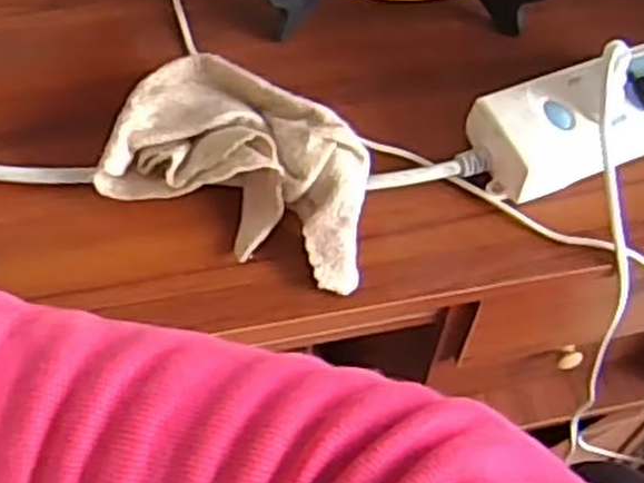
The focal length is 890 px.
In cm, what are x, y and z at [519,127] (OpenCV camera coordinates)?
(9.7, -5.6, 43.4)

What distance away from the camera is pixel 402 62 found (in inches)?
19.66

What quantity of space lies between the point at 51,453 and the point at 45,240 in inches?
6.89

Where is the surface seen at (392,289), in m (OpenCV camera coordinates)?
(0.033, 0.023, 0.423)

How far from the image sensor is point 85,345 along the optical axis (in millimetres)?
280

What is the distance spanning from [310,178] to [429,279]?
76 millimetres

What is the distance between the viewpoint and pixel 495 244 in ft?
1.446

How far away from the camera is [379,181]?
0.437 m

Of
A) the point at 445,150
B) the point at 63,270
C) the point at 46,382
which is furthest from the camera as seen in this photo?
the point at 445,150

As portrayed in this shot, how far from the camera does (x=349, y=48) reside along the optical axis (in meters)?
0.501

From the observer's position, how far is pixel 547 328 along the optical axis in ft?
2.061

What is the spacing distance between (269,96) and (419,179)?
0.085 meters

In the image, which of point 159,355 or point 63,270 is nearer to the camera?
point 159,355

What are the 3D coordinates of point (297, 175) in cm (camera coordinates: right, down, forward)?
(-1.1, -3.1, 41.5)

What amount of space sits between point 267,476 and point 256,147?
0.196m

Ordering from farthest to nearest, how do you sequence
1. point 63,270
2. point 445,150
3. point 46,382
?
point 445,150 → point 63,270 → point 46,382

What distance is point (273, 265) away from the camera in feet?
1.367

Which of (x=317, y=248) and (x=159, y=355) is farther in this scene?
(x=317, y=248)

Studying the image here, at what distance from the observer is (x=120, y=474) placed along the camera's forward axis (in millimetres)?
259

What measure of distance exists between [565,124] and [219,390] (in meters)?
0.252

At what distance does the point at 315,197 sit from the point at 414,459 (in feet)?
0.606

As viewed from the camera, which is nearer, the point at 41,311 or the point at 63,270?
the point at 41,311

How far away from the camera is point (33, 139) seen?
44.9 centimetres
